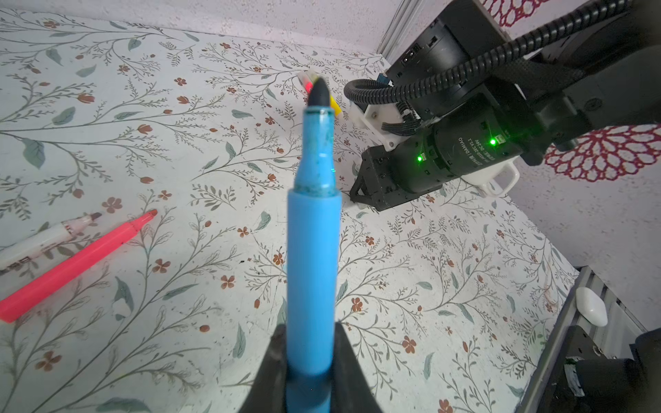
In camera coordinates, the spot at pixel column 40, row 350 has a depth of 0.166 meters.
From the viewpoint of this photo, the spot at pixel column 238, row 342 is 0.211 meters away.
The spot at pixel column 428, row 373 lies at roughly 0.260 meters from the camera.
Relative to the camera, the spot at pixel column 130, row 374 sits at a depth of 0.177 meters.
